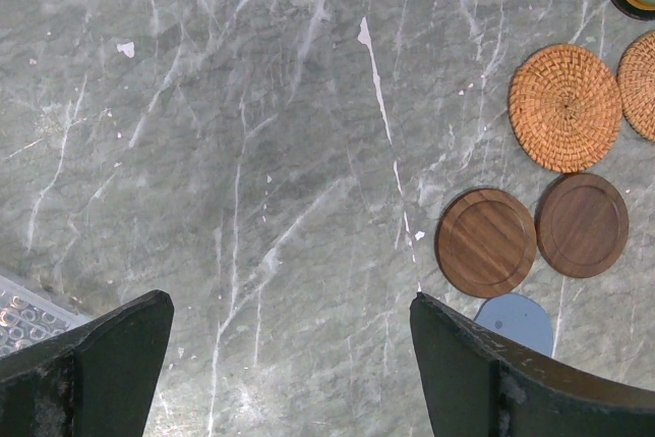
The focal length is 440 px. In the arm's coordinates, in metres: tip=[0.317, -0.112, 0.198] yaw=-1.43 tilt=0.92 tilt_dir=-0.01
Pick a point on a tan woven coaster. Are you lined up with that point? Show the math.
Tan woven coaster: at (562, 97)
Spot straight below the gripper: (252, 274)
Error right in the picture ≈ 0.260 m
Error up in the picture ≈ 0.150 m
Picture right, in the arm's axes = (cos(yaw), sin(yaw)) = (cos(-1.43), sin(-1.43)) = (0.140, -0.990)
Picture up, in the arm's axes = (-sin(yaw), cos(yaw)) = (0.990, 0.140)
Move = error right × picture right + error up × picture up = 0.260 × (0.140, -0.990) + 0.150 × (0.990, 0.140) = (0.185, -0.236) m
Goal = tip + move = (0.317, -0.112) + (0.185, -0.236) = (0.502, -0.348) m
Length of the move = √(0.185² + (-0.236)²) = 0.300 m
Lined up (within 0.02 m)? 0.300 ≥ 0.02, so no
